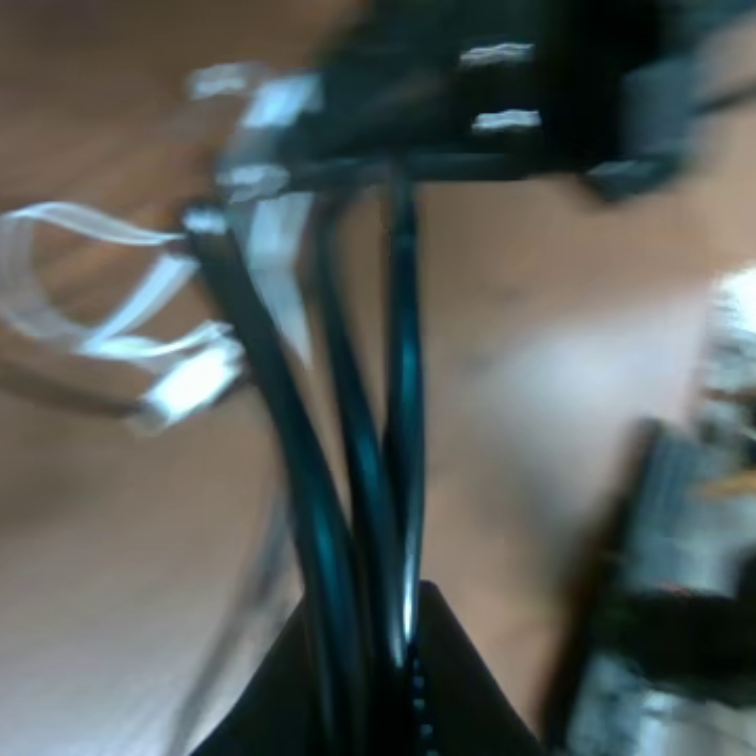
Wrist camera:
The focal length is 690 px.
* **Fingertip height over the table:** 24.9 cm
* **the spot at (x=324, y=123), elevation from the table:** 20.7 cm
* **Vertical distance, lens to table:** 33.0 cm
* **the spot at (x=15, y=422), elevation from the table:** 0.0 cm
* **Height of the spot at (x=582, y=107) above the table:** 25.3 cm
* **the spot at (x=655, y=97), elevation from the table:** 26.8 cm
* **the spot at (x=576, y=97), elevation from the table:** 25.3 cm
